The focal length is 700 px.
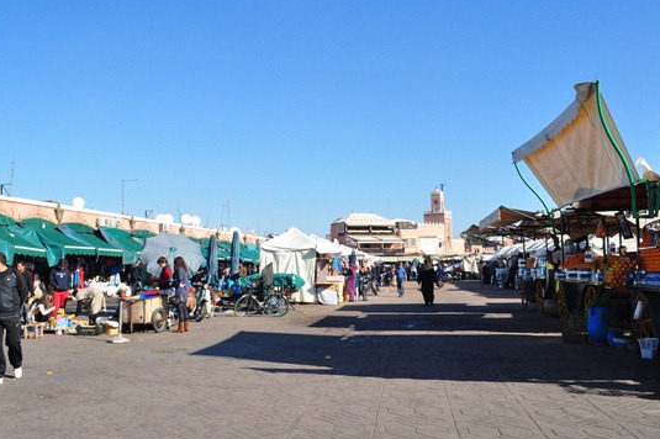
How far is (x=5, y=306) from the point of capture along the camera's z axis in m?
8.70

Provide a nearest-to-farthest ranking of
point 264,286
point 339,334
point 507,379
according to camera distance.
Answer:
point 507,379 → point 339,334 → point 264,286

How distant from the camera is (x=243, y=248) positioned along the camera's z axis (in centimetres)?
3977

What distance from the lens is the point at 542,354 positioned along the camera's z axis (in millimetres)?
11431

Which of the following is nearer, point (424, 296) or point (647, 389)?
point (647, 389)

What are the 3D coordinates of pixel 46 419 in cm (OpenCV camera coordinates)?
(-274, 194, 670)

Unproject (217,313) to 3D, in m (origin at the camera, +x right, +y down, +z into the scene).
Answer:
(-3.45, 2.90, 21.47)

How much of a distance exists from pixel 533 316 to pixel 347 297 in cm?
1142

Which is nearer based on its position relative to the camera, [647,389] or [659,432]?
[659,432]

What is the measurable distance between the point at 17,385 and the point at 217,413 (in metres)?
3.20

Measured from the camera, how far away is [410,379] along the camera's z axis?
9097mm

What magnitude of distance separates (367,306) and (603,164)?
50.2 ft

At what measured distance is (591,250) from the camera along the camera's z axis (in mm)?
15679

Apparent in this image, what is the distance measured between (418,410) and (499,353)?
493cm

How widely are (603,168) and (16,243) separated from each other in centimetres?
1746

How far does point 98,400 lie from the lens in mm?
7702

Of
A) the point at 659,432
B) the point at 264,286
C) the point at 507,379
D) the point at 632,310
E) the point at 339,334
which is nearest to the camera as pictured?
the point at 659,432

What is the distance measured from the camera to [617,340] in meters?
11.5

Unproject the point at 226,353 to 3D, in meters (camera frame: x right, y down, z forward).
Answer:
(-1.75, 2.25, 11.78)

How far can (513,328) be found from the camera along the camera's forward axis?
16030mm

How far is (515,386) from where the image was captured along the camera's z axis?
850cm

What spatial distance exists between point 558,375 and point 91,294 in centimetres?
1046
